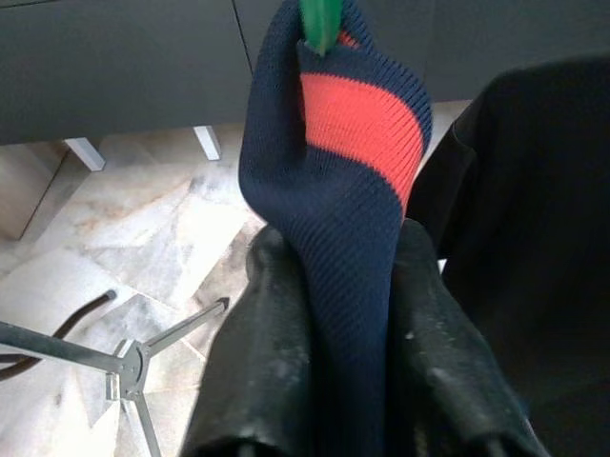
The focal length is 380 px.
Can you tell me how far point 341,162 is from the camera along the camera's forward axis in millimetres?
65

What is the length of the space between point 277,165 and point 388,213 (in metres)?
0.026

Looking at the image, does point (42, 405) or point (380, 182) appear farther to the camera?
point (42, 405)

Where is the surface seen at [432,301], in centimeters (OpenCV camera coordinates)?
(2.0, 1.2, 6.1)

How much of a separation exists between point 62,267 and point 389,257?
114.3 centimetres

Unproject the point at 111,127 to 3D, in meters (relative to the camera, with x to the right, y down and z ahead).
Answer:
(-0.486, -0.252, 0.925)

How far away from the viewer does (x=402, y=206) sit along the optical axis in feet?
0.215

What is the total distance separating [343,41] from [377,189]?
0.027 m

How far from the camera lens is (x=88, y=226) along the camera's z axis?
1057mm

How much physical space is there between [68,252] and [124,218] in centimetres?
16.8

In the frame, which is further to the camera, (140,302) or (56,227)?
(56,227)

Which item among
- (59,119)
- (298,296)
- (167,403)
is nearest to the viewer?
(298,296)

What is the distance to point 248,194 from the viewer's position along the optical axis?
82mm

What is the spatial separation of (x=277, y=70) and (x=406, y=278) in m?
0.049

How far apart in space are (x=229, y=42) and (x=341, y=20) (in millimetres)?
758

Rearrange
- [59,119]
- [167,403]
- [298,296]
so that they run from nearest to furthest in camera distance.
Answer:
[298,296]
[167,403]
[59,119]

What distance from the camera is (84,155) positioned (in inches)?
43.24

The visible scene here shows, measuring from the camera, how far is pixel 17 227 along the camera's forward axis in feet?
3.418

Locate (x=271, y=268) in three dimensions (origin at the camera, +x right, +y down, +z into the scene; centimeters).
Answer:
(-0.7, 0.7, 6.8)

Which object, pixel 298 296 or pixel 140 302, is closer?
pixel 298 296

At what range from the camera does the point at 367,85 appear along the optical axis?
64 millimetres

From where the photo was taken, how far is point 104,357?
485 millimetres

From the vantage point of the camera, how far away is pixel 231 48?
0.740 m
